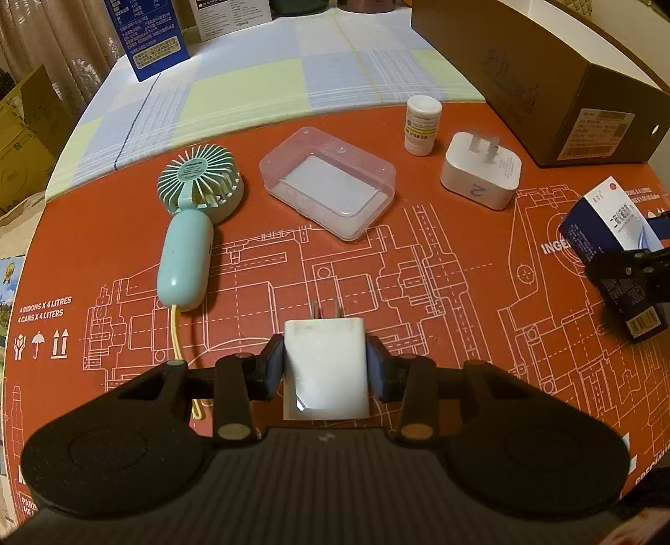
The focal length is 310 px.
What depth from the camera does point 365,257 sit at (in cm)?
20.0

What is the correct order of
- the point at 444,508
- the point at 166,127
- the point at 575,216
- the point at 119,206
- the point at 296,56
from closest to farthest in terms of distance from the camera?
the point at 444,508 → the point at 575,216 → the point at 119,206 → the point at 166,127 → the point at 296,56

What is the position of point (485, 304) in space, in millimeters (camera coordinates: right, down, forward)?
(99, 24, 177)

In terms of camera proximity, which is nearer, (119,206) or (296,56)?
(119,206)

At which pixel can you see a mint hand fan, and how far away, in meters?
[188,226], 0.188 meters

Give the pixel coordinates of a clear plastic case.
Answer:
[329,182]

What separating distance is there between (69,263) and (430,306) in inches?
12.02

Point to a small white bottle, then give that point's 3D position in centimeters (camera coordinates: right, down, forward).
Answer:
[422,125], at (7.3, -10.7, 21.4)

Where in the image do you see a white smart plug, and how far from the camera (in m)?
(481, 176), 0.193 m

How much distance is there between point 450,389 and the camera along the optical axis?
0.090 meters

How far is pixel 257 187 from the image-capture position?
23.7cm

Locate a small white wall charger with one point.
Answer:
(324, 369)

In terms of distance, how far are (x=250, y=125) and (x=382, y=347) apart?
0.807 feet

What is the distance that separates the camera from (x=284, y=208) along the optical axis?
0.223m

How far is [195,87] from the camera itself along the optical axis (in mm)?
327

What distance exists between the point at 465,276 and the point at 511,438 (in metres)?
0.149

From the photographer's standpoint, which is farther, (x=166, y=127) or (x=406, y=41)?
(x=406, y=41)

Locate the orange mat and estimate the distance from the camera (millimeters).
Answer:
(418, 293), 185 millimeters

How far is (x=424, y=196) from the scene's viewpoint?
220 mm

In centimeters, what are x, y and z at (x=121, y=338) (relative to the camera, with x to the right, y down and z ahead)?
(-14.5, 5.1, 18.3)

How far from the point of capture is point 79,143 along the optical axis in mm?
310

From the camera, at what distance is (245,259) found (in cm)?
20.6

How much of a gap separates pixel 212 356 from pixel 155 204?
14.8cm
